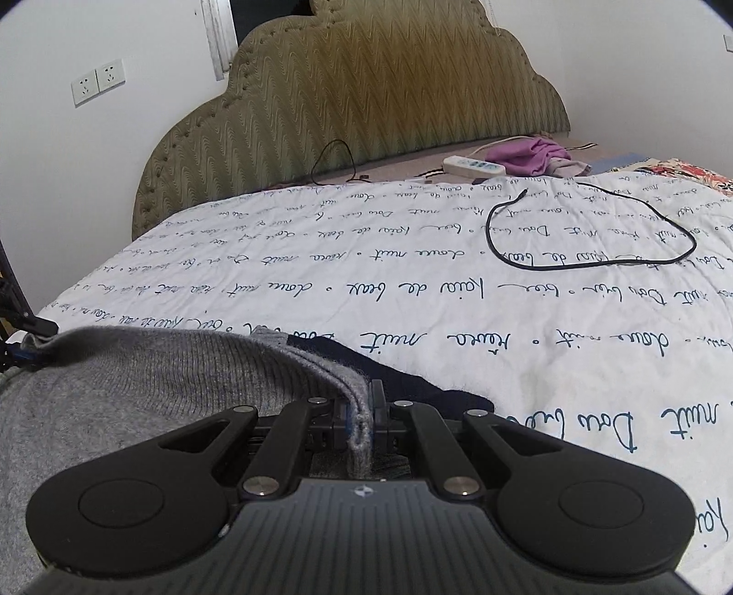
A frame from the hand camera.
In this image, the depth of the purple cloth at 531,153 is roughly 72.5 cm.
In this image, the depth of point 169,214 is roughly 83.2 cm.
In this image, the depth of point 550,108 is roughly 138.6 cm.
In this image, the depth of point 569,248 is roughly 29.8 cm.
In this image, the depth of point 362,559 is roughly 3.9 cm.
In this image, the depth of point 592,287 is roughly 23.8 cm.
